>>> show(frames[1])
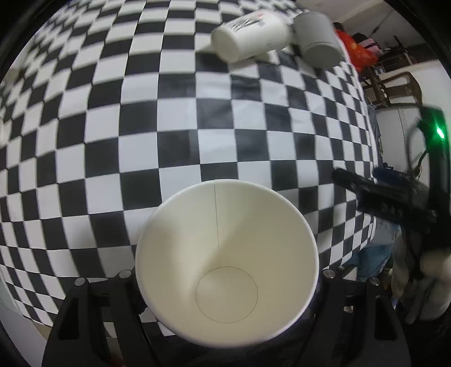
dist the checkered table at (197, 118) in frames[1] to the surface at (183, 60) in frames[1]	3.0 inches
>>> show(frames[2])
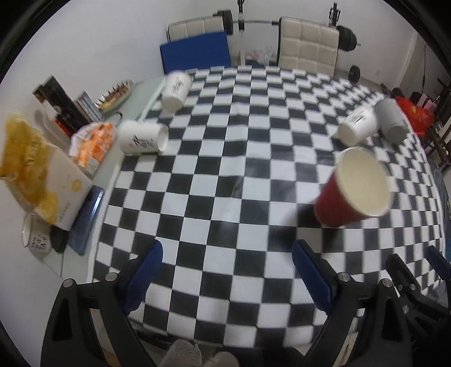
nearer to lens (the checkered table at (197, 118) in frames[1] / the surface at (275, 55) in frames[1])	The checkered table at (197, 118) in frames[1]
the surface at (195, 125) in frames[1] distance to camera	6.0 inches
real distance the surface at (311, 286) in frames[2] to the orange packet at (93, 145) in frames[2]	18.9 inches
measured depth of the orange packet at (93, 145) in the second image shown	12.8 inches
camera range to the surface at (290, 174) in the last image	11.5 inches
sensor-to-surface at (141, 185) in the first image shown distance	5.5 inches
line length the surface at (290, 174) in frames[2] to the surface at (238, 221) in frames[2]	4.9 inches
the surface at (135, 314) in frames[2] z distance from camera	8.4 inches
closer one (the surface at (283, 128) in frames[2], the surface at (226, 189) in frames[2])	The surface at (226, 189) in frames[2]
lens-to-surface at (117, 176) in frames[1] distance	5.2 inches
